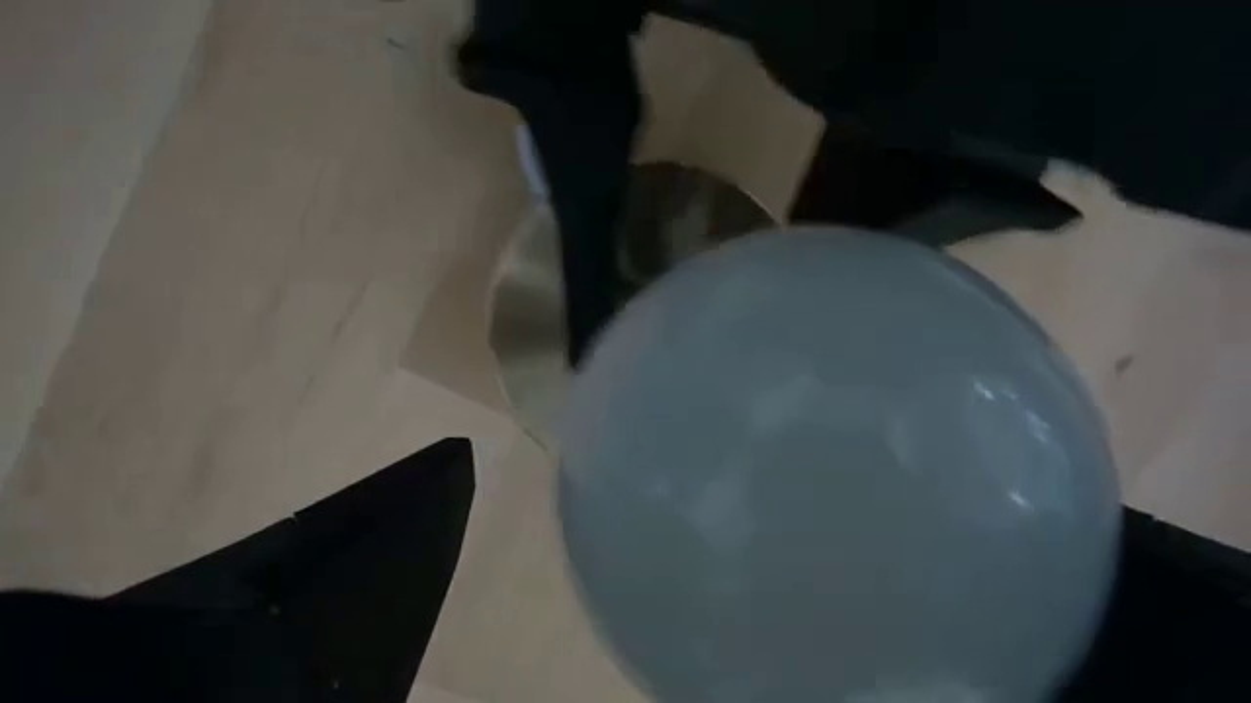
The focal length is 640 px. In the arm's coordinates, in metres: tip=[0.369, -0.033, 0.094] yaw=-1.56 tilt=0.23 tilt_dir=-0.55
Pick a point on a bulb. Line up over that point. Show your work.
Bulb: pixel (841, 469)
Going straight down, the gripper lands at: (691, 461)
Gap right in the image ≈ 0.004 m
Gap up in the image ≈ 0.016 m
Image right, in the arm's axes = (cos(yaw), sin(yaw)) = (cos(-1.56), sin(-1.56)) = (0.011, -1.000)
Image up, in the arm's axes = (-sin(yaw), cos(yaw)) = (1.000, 0.011)
Move = gap right × image right + gap up × image up = 0.004 × (0.011, -1.000) + 0.016 × (1.000, 0.011) = (0.016, -0.004) m
New position = tip + move = (0.369, -0.033) + (0.016, -0.004) = (0.385, -0.037) m
Length of the move = √(0.016² + (-0.004)²) = 0.016 m
Lined up already (within 0.02 m)? 0.016 < 0.02, so yes
